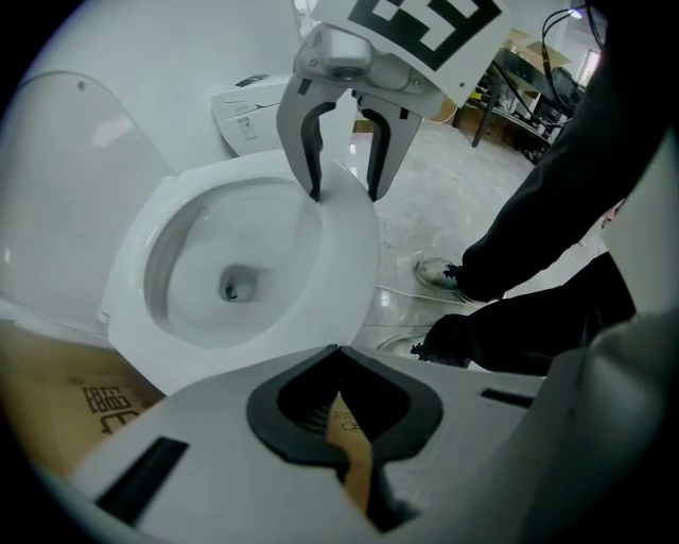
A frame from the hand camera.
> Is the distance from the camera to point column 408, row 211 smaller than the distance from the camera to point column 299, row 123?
No.
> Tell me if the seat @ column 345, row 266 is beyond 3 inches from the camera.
Yes.
